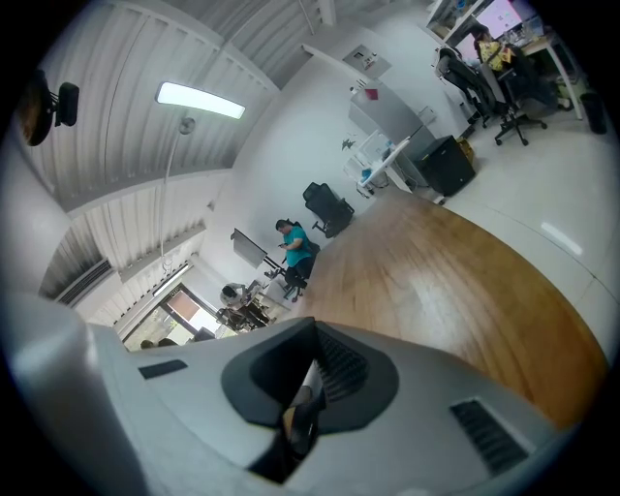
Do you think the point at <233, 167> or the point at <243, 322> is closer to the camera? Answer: point at <233, 167>
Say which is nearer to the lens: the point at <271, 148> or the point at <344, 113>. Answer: point at <344, 113>
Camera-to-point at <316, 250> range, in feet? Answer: 7.4
